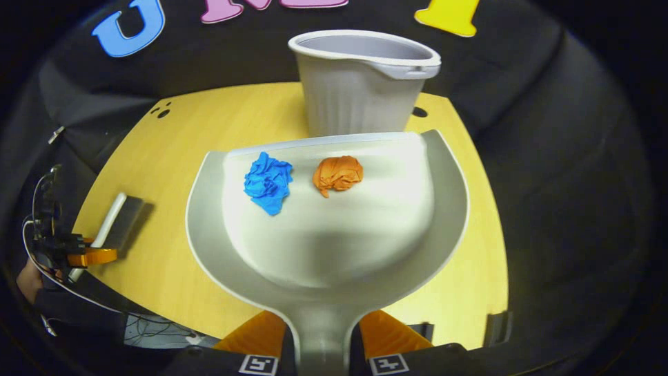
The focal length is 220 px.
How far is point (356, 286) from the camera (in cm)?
13.2
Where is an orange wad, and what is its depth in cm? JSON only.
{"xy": [339, 173], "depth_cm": 15.4}
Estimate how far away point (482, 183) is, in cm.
22.9
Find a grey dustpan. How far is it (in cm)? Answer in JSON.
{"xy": [328, 248], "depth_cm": 14.9}
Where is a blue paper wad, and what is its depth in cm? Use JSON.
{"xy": [269, 181], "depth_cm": 16.4}
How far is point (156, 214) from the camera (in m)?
0.237
